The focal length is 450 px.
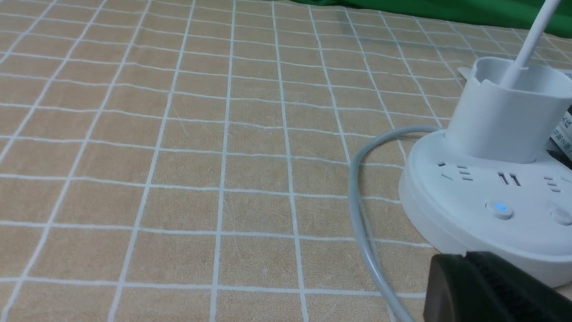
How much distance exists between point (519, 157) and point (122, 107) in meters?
0.311

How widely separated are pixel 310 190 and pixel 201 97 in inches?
5.81

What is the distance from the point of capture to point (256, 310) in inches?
9.59

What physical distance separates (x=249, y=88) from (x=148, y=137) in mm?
115

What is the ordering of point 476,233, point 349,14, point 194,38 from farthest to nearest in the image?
point 349,14 > point 194,38 > point 476,233

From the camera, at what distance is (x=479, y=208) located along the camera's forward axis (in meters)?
0.279

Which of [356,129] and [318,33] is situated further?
[318,33]

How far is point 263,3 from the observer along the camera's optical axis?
60.4 centimetres

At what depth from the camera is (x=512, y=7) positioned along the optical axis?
61.1 cm

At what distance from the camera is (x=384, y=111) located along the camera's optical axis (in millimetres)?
420

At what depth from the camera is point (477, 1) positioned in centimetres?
60.3

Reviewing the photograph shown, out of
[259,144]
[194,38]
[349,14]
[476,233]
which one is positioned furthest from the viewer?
[349,14]

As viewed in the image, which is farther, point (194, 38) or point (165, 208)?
point (194, 38)

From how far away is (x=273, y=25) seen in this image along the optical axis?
551mm

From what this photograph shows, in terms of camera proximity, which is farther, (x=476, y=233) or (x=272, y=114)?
(x=272, y=114)

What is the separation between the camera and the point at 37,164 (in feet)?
1.044

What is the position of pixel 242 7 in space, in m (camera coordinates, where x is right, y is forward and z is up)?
(-0.055, 0.584, 0.196)

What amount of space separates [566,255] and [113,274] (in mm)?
260

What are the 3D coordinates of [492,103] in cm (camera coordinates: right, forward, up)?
(13.6, 29.8, 3.8)

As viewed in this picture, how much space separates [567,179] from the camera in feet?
1.022

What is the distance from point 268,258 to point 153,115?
0.571 ft

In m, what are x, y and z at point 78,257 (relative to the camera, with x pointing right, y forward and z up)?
(-0.119, 0.260, -0.055)

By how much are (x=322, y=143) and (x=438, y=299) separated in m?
0.269
